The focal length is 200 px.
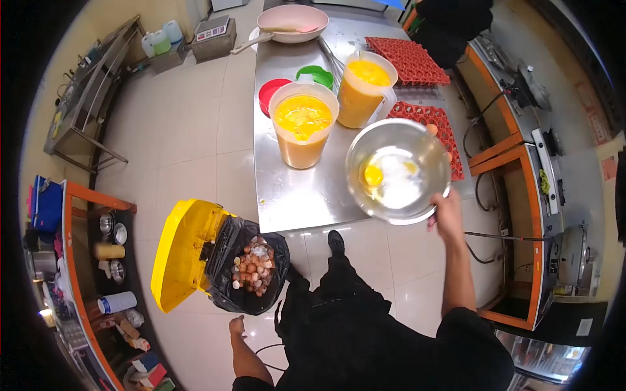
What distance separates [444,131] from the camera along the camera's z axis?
62.2cm

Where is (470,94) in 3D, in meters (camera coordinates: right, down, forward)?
(2.104, -1.500, 2.130)

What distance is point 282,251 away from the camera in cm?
80.8

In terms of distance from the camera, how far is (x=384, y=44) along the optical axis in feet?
2.157

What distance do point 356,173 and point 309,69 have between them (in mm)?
431

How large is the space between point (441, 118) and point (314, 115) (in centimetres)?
53.2

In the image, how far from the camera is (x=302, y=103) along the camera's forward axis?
398 millimetres

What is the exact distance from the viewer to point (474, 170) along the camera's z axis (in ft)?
4.334

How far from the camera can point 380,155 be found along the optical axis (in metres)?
0.448

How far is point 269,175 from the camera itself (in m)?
0.537

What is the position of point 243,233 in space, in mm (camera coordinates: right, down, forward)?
(-359, 162, 793)

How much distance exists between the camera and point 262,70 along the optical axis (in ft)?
2.030

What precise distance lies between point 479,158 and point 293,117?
5.835ft

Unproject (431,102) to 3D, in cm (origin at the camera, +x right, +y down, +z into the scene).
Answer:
(44.0, -39.5, 70.4)

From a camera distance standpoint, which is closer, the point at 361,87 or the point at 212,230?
the point at 361,87

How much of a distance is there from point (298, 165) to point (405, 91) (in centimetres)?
54.1

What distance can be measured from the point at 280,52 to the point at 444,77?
70.4 centimetres

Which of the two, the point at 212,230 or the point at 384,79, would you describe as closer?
the point at 384,79

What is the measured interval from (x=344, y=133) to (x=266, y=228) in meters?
0.367

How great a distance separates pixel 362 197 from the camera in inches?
16.98
